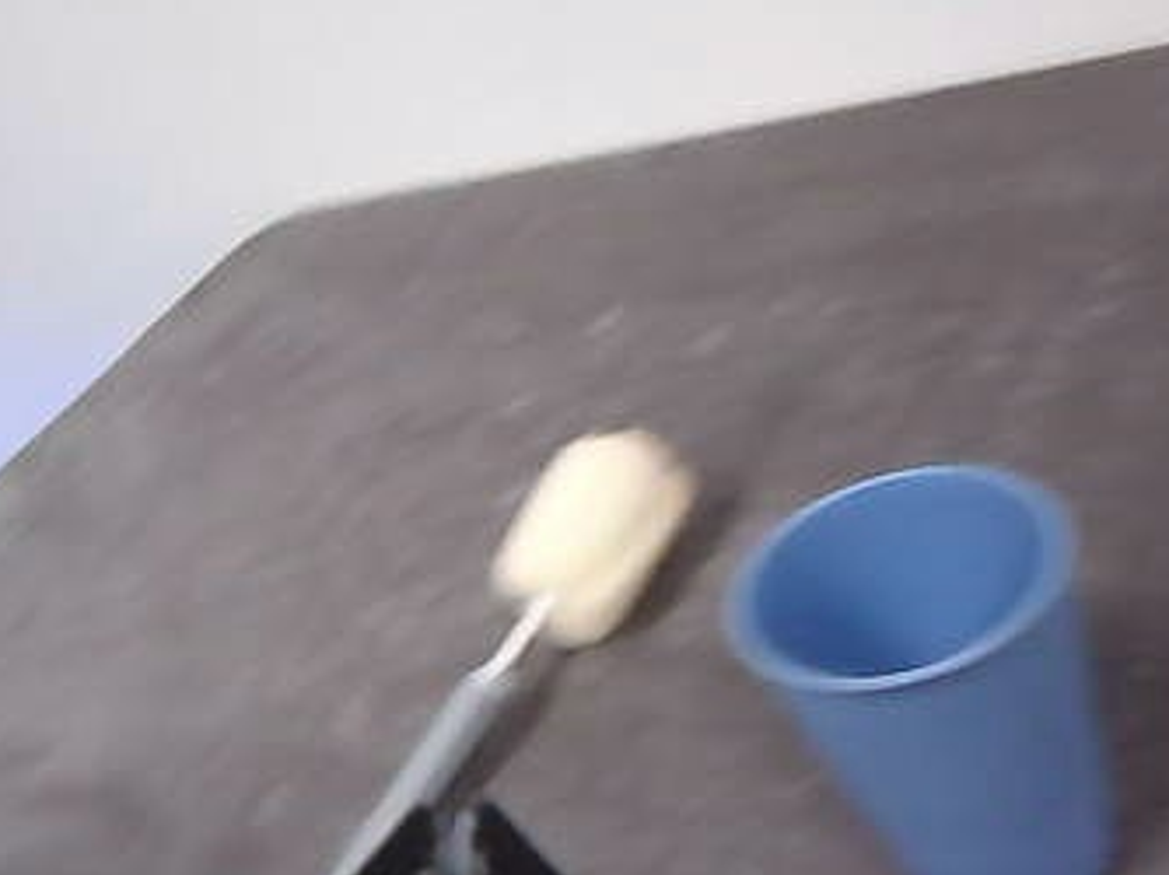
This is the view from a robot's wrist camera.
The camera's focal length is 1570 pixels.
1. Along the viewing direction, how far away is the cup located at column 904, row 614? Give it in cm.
43.8 cm or so.
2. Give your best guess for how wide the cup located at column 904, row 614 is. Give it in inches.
The cup located at column 904, row 614: about 3.0 in.
